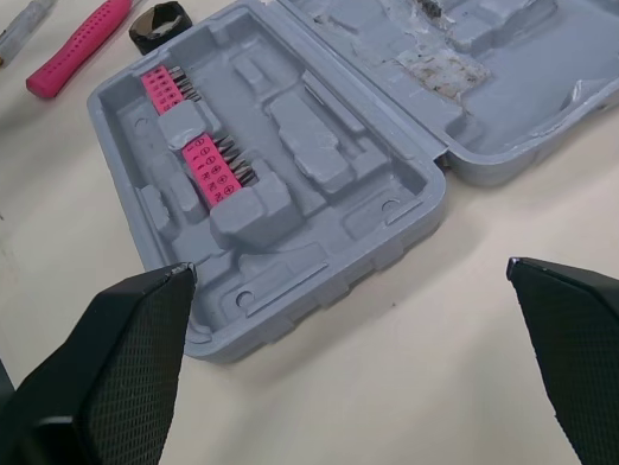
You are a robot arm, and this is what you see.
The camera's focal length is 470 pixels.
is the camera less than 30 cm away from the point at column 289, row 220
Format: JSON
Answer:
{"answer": true}
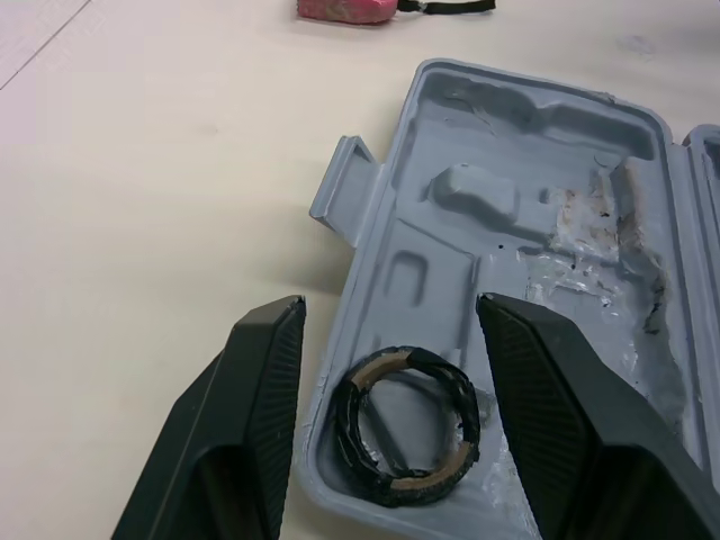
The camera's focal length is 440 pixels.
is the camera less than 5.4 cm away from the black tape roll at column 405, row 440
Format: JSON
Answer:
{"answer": false}
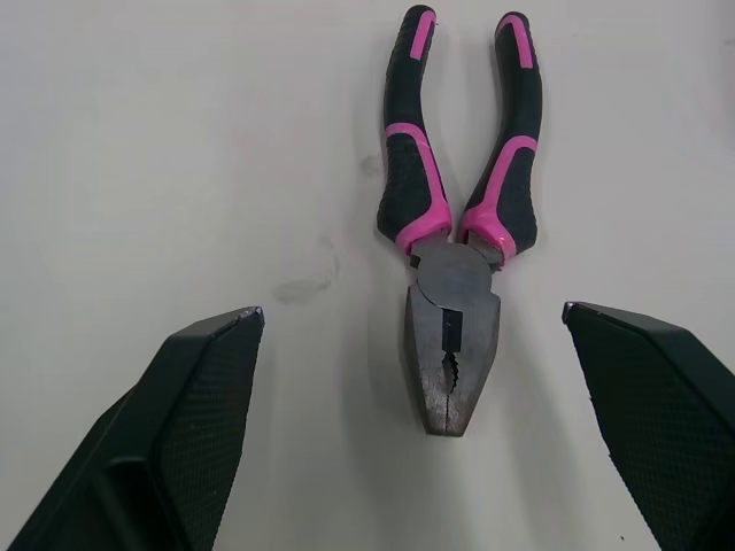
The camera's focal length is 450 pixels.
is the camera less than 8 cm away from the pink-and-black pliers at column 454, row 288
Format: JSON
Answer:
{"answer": false}
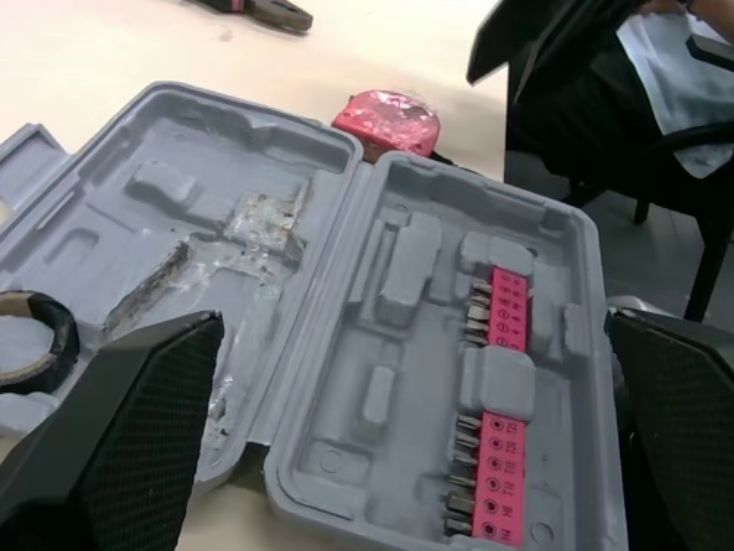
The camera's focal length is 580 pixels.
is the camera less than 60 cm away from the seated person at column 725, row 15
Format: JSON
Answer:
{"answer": false}
